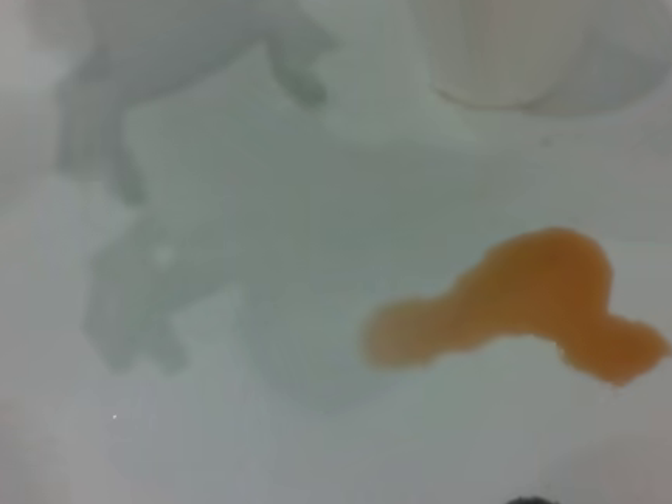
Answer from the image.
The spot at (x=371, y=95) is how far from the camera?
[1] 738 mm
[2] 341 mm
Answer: [2] 341 mm
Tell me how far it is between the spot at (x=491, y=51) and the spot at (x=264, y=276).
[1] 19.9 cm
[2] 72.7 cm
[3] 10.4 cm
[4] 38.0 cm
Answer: [3] 10.4 cm
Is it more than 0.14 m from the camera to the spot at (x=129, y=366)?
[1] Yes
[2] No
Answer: [1] Yes
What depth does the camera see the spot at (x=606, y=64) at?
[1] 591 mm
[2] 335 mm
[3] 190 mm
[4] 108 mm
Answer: [2] 335 mm
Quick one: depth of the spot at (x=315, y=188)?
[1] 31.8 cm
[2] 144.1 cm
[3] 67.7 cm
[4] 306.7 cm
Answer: [1] 31.8 cm
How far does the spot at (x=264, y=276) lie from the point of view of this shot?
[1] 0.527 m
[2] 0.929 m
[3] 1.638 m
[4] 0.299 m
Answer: [4] 0.299 m
